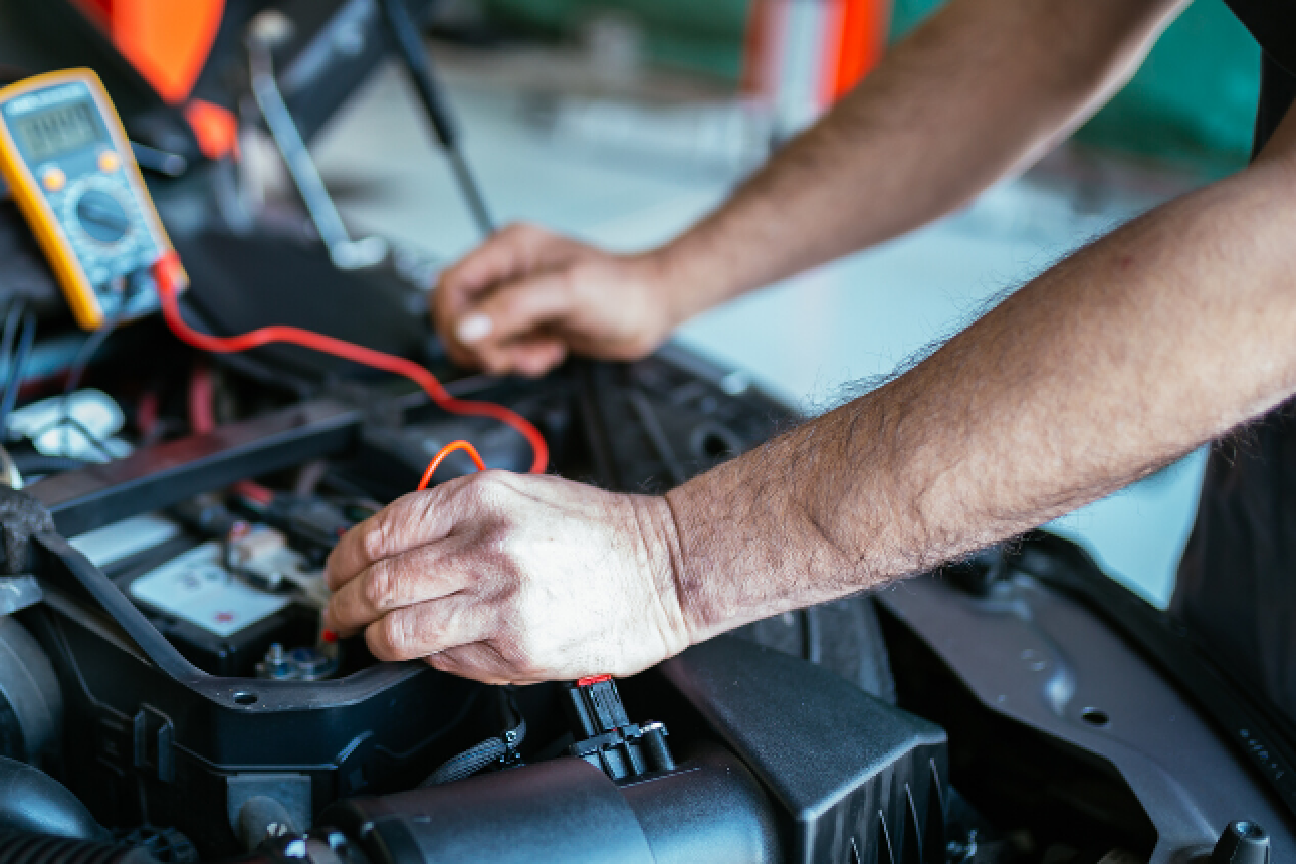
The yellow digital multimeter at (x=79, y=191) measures 75 mm across.
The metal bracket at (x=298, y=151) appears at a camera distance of 1218 mm.
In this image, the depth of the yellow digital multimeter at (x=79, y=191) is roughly 982 mm.
